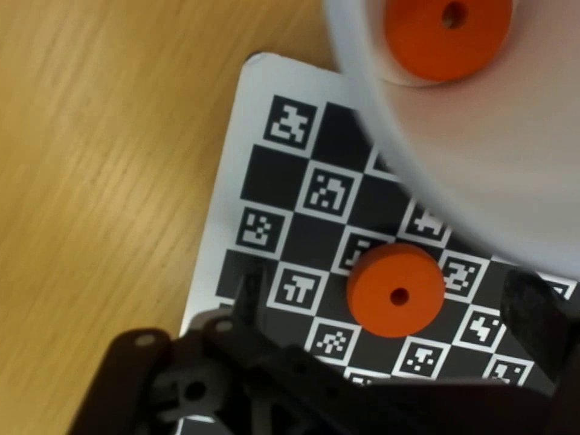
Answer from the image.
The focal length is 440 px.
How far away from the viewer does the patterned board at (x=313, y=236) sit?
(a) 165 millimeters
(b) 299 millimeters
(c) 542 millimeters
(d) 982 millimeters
a
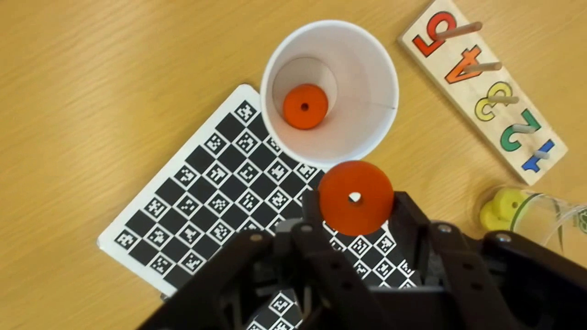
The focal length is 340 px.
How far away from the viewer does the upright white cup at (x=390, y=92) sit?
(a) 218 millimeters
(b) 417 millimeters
a
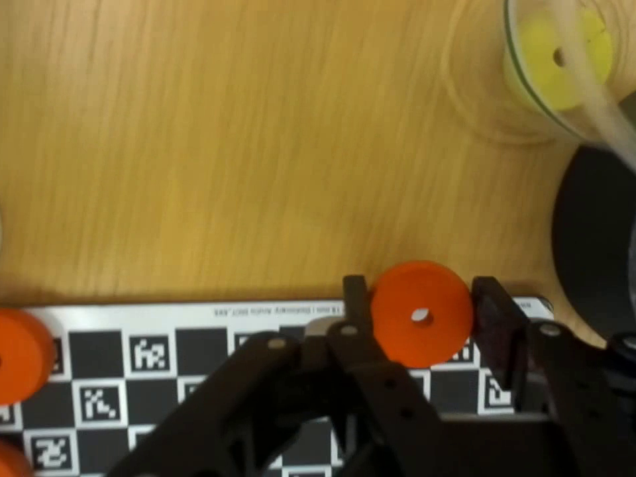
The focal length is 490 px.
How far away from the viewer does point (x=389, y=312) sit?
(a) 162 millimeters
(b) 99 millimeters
a
